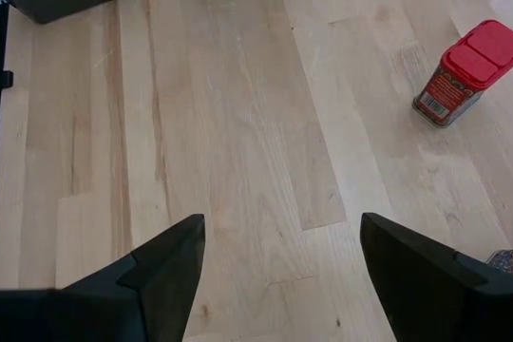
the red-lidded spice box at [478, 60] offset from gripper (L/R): right 0.185 metres
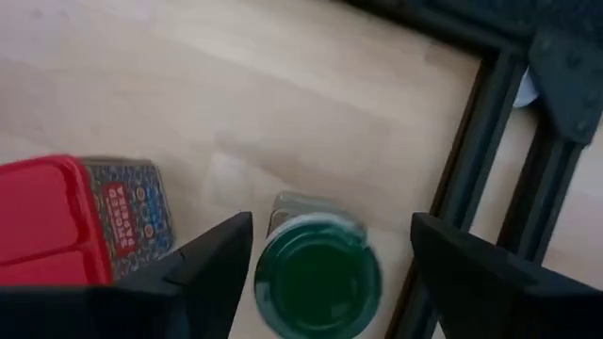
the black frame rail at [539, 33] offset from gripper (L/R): right 0.140 metres
